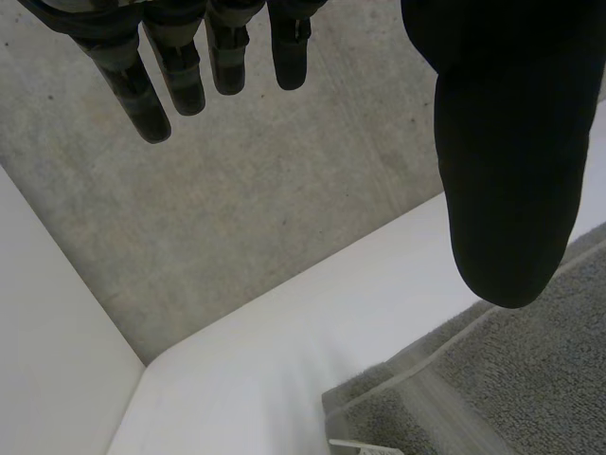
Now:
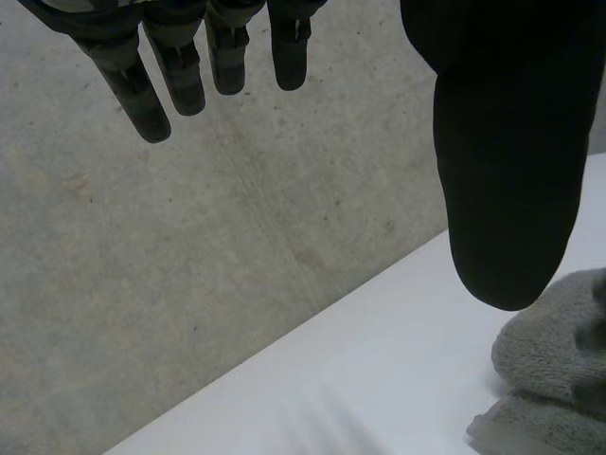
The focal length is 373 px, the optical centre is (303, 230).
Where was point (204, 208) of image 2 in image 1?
[295, 105]
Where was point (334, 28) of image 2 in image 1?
out of view
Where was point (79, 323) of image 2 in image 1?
[182, 212]
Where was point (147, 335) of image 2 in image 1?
[241, 226]
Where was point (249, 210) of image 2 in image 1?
[338, 109]
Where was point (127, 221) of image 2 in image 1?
[223, 116]
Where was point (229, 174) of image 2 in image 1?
[319, 71]
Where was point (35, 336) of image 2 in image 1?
[146, 220]
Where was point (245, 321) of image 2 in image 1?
[330, 219]
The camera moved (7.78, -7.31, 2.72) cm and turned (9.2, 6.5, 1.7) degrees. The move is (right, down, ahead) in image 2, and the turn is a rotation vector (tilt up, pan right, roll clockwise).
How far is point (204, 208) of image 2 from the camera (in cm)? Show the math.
Match in image 1: (295, 105)
Lens distortion: small
Corrected for the turn = (295, 105) rotated by (-9.2, -6.5, -1.7) degrees = (251, 169)
Shift in x = 251 - 204 = 47 px
Pixels from centre = 251 - 303 = -52 px
Depth = (focal length * move right - pixels from centre * move ahead) / shift = (373 * 7.78 - (-52) * 2.72) / 47 = (2901.94 - (-141.44)) / 47 = 3043.38 / 47 = 64.8 cm
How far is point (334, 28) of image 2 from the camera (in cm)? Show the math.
Match in image 1: out of view, so can't triangulate
Depth: about 72.3 cm
